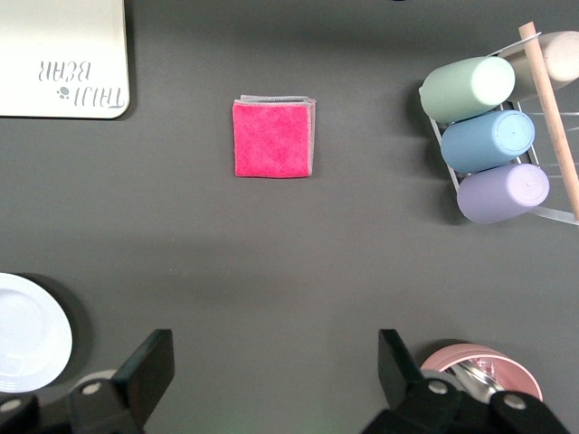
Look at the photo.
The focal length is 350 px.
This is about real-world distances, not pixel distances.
The distance of the spot at [352, 35] from the spot at [7, 320] is about 30 in.
The distance of the spot at [184, 369] from the spot at [386, 192] is about 19 in.
The distance of the spot at [413, 50] from the spot at [114, 312] is about 26 in.
